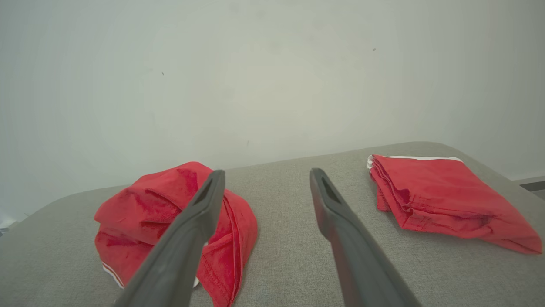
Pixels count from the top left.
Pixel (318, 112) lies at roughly 0.625 m from the camera.
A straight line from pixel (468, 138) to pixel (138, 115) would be 1.018 m long.
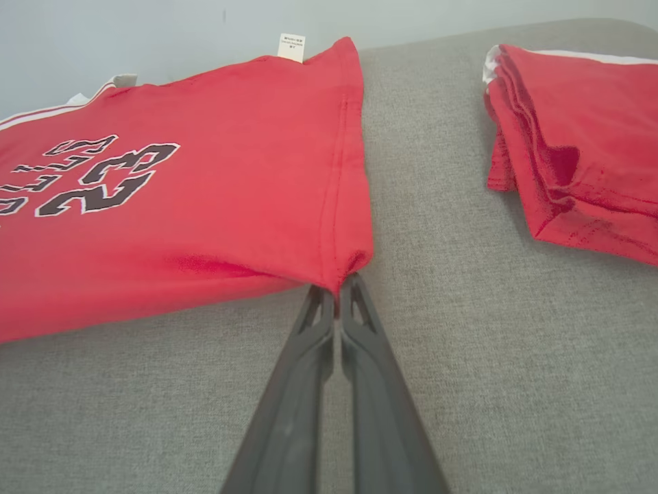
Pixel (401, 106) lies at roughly 0.271 m from the camera.
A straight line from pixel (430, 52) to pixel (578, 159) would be 0.234 m long.
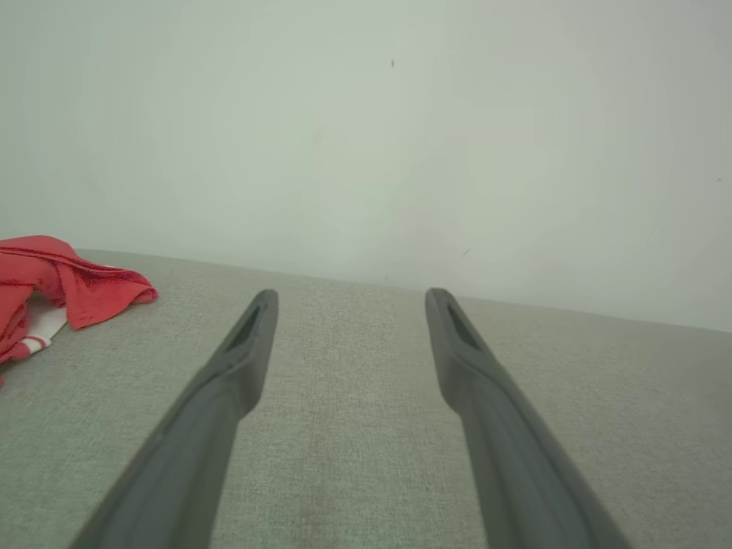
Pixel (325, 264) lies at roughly 0.610 m from the camera.
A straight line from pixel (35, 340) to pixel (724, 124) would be 0.901 m long.
